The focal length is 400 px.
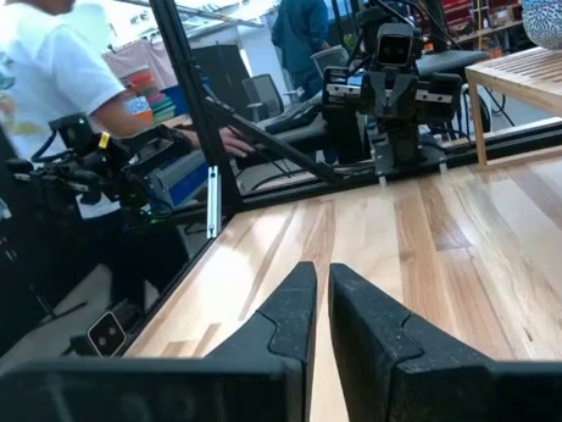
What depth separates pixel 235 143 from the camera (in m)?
0.80

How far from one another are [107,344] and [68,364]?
1.519 ft

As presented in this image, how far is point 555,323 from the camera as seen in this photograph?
12.55 inches

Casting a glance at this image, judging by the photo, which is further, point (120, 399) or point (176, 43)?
point (176, 43)

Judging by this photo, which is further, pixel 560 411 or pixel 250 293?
pixel 250 293

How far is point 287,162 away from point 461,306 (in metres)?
0.55

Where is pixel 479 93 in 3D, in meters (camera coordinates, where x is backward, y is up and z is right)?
(-0.633, 0.189, 0.320)

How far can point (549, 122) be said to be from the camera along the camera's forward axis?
0.71 m

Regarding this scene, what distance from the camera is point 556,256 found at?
15.62 inches

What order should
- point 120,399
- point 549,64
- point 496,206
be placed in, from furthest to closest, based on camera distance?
point 496,206
point 549,64
point 120,399

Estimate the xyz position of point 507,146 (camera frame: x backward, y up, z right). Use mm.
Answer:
(-674, 110, 388)

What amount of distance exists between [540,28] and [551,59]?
48 millimetres

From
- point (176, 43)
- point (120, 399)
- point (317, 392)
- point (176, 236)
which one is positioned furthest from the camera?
point (176, 236)

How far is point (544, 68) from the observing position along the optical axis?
404 mm

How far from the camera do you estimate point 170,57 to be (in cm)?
70.7

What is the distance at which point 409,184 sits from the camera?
691 millimetres

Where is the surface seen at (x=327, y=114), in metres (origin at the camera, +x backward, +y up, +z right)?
(-1.084, 0.264, 0.126)

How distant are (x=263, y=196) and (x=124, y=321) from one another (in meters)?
0.41

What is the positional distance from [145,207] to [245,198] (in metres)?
0.24

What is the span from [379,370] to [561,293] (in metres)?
0.36

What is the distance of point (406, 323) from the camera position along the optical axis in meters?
0.07

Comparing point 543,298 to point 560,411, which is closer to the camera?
point 560,411

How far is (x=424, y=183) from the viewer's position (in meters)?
0.67
